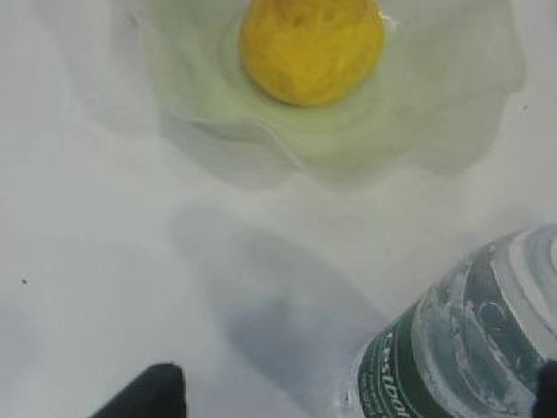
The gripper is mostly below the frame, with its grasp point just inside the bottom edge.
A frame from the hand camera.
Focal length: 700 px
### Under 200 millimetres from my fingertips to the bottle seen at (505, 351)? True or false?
true

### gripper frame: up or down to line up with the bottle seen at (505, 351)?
down

